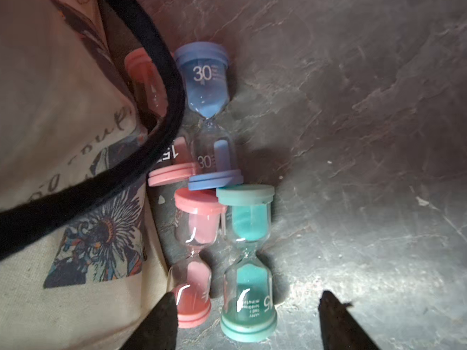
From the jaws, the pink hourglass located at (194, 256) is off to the left as seen in the photo.
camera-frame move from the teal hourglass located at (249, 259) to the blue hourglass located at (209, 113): 32 mm left, 106 mm up and 4 mm forward
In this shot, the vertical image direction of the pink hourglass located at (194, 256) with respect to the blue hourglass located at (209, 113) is down.
